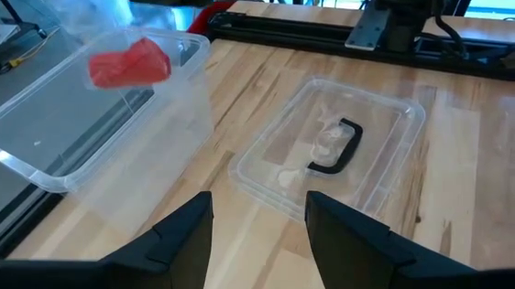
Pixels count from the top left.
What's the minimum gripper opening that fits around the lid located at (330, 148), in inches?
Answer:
roughly 7.5 inches
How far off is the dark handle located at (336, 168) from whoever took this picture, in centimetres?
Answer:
The depth is 39.3 centimetres.
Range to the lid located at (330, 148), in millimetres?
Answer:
Depth: 420 millimetres.
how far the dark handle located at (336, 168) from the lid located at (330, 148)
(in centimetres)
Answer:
About 3.8 centimetres, straight-line.
